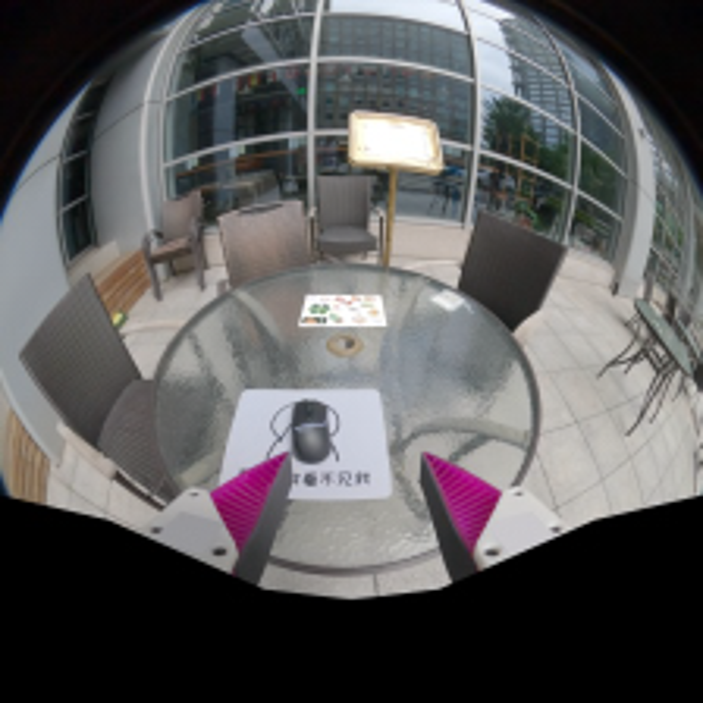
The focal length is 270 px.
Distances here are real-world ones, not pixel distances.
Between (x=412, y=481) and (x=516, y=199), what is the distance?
12.038ft

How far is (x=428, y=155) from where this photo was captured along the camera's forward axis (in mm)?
967

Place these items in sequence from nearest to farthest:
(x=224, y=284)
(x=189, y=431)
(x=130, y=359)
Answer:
1. (x=189, y=431)
2. (x=130, y=359)
3. (x=224, y=284)

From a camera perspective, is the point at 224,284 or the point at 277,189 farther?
the point at 277,189

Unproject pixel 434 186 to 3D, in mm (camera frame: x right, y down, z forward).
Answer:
(980, -1943, 2733)

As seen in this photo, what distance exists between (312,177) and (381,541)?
116.16 inches

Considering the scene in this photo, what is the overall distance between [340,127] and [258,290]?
2.47 meters

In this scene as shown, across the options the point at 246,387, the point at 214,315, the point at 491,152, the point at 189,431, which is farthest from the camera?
the point at 491,152

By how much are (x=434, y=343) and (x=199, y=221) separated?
2.85 meters

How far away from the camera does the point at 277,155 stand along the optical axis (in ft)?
7.65

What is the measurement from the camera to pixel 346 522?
327 millimetres

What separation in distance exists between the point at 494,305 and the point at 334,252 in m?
1.44

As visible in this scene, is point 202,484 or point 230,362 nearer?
point 202,484

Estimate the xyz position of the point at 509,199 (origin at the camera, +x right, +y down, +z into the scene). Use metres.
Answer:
(1.980, -1.896, 2.617)

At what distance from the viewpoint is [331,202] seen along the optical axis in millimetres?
2370

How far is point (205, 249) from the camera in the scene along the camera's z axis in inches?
110.92

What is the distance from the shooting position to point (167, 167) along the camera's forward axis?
211.3 centimetres

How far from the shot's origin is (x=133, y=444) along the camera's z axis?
27.58 inches

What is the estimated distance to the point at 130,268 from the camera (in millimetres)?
2187

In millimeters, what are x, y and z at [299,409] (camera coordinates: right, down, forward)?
(-87, 98, 445)

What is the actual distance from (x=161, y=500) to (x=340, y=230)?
2468 mm

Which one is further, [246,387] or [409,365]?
[409,365]

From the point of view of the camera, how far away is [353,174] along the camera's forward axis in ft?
8.15
